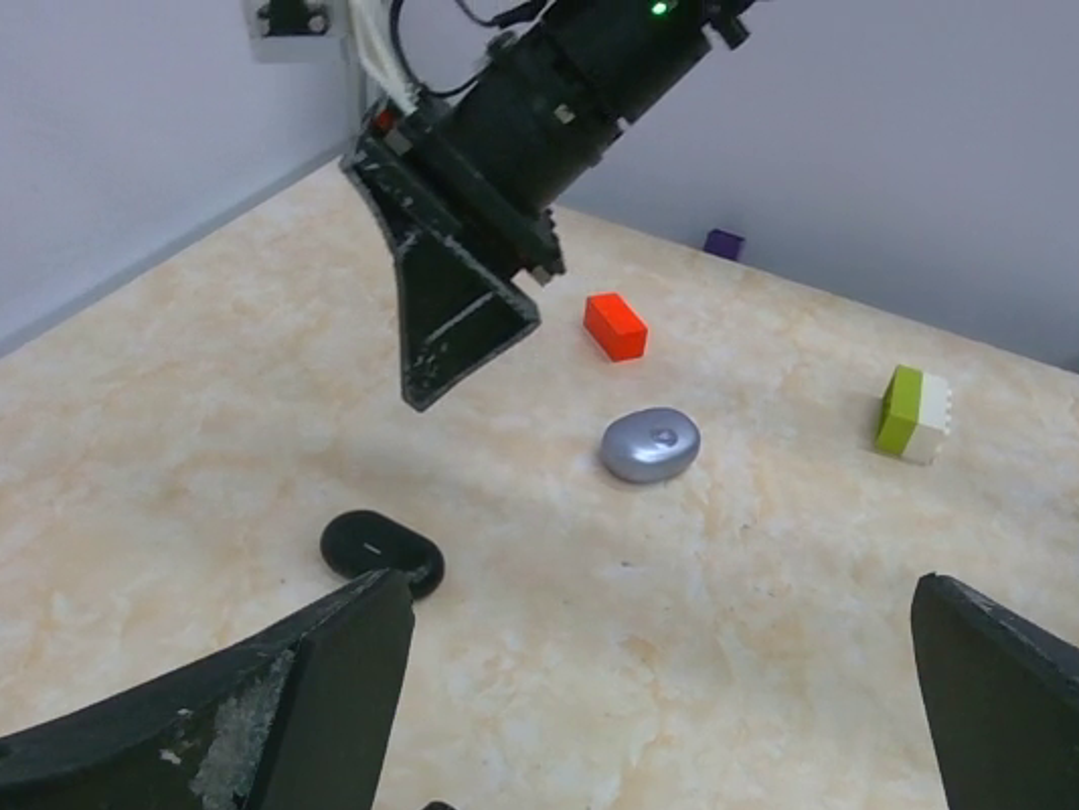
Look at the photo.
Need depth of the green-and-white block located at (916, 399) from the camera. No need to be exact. The depth is 61 cm.
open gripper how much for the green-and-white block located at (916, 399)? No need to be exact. Looks like 5 cm.
